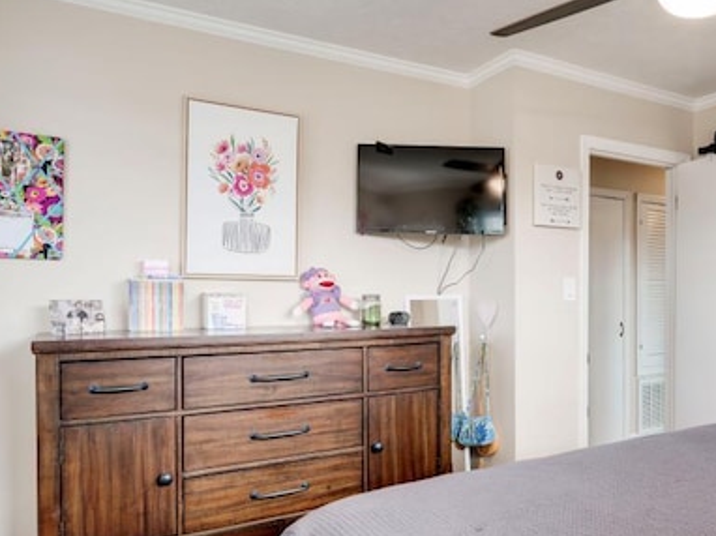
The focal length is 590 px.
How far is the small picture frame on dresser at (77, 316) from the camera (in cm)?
213.3
